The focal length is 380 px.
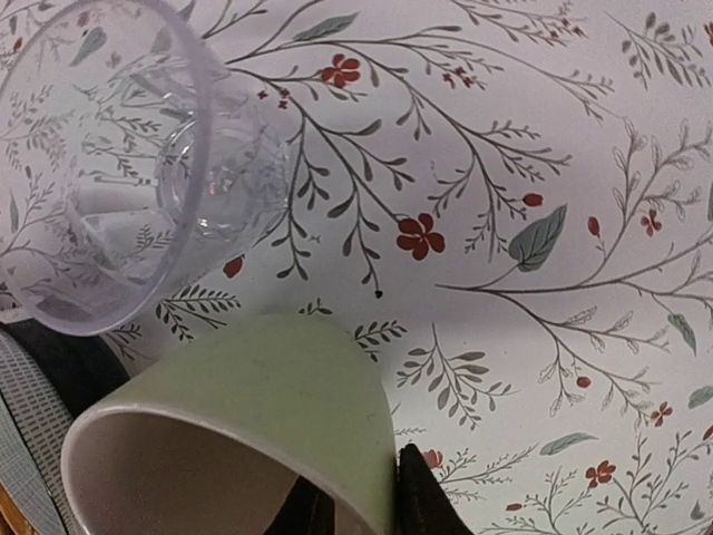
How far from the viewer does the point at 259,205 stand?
152 mm

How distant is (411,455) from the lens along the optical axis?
7.9cm

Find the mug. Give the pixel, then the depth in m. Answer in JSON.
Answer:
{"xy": [124, 167], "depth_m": 0.158}

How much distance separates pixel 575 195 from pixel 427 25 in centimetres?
9.5

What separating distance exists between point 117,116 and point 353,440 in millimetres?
183

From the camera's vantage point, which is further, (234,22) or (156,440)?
(234,22)

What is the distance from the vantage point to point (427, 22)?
136 mm

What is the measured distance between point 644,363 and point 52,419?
251mm

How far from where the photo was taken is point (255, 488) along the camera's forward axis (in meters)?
0.115

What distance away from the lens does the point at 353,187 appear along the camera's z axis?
14.8 cm

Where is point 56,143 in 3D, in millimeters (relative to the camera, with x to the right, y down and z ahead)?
(-172, -69, 161)

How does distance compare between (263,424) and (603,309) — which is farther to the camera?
(603,309)

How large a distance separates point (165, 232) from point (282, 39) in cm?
10.1

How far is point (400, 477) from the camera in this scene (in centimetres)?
7.3

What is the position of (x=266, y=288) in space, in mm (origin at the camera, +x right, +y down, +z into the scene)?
(-39, 10, 157)

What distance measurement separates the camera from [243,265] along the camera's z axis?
0.157 metres

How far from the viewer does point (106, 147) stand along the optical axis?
0.158 m

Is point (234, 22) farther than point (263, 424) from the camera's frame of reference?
Yes
